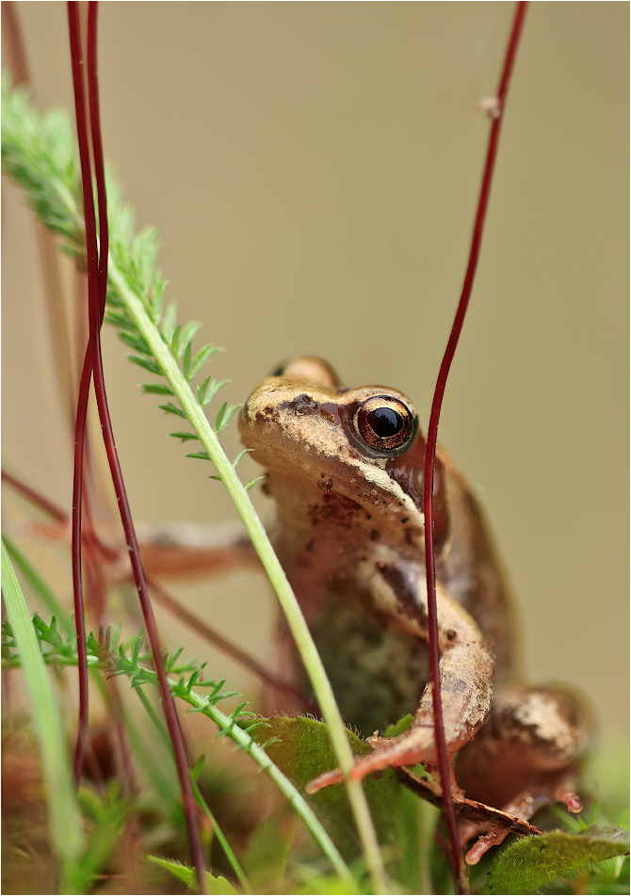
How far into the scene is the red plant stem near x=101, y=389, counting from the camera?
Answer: That's 4.8 cm.
